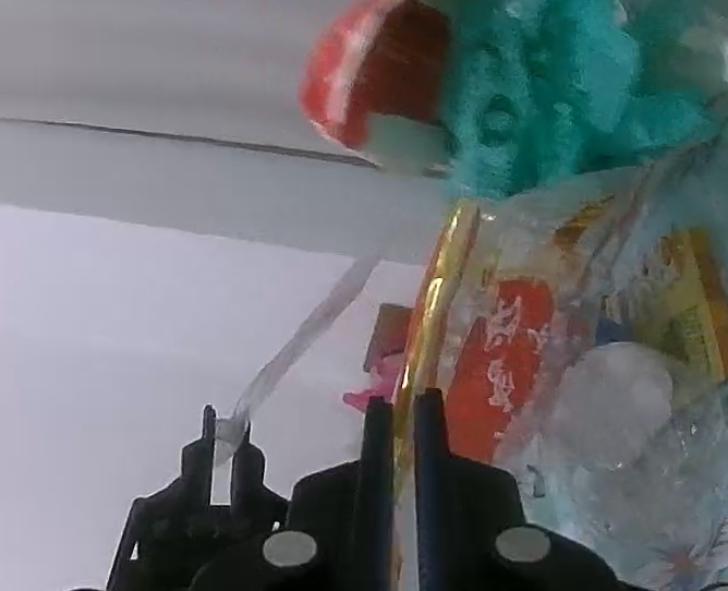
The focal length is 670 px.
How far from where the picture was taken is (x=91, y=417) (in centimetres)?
176.9

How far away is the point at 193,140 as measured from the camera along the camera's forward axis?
156.9cm

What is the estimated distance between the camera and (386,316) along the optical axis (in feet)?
5.286

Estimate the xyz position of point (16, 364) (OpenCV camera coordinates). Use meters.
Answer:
(-1.025, 0.215, 1.795)

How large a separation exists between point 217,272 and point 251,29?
55.4cm

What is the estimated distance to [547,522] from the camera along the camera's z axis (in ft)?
1.327

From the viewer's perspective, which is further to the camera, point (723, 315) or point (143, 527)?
point (143, 527)

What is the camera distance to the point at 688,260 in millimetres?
279

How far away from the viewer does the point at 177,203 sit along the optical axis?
4.872 feet

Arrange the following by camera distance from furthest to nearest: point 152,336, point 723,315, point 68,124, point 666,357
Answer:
1. point 152,336
2. point 68,124
3. point 666,357
4. point 723,315

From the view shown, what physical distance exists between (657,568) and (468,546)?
0.777 feet

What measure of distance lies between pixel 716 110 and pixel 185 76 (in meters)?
1.363

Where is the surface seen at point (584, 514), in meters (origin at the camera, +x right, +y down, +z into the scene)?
(0.124, 0.126, 0.354)

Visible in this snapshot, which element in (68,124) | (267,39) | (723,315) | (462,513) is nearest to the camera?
(462,513)

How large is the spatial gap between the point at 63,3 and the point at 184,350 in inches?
37.79

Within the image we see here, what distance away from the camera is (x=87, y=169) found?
149.2cm

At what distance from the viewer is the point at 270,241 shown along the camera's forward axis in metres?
1.473

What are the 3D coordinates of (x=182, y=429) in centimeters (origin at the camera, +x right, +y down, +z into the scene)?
(-50.4, 37.3, 180.1)

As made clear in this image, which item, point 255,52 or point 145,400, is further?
point 145,400

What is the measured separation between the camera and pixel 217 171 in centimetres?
154.5

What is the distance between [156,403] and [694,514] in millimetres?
1744

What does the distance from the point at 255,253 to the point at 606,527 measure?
1.240 metres

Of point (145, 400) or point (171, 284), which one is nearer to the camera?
point (171, 284)
